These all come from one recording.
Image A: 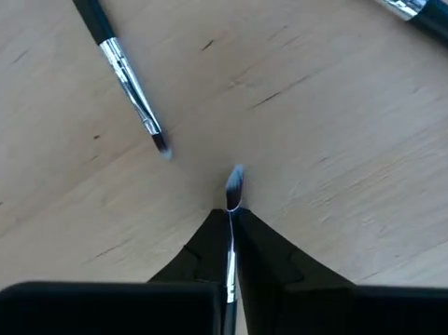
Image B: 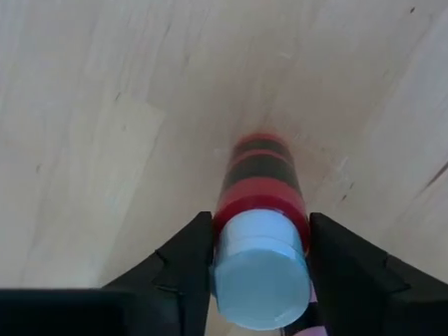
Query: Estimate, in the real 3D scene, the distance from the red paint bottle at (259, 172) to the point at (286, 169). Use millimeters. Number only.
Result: 16
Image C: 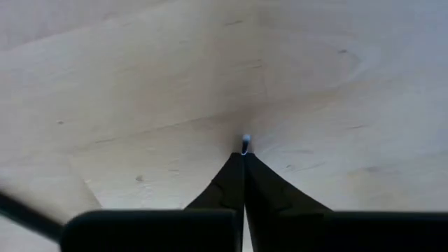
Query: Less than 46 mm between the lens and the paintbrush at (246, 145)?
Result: nope
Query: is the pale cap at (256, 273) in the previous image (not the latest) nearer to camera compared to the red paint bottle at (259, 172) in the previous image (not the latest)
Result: yep
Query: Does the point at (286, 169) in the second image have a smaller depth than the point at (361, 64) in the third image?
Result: nope
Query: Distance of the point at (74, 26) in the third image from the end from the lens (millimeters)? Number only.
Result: 69
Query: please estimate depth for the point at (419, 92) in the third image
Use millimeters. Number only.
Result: 93
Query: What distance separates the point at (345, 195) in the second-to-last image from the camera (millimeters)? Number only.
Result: 178
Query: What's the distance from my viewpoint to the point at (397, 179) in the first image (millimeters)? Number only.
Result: 84
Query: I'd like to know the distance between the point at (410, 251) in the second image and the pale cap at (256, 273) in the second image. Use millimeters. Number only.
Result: 149
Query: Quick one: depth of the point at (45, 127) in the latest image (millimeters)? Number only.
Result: 98
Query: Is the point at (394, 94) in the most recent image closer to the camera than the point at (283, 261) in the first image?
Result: nope
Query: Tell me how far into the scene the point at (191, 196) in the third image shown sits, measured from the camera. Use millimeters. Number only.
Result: 117
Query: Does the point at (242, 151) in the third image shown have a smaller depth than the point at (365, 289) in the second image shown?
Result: nope
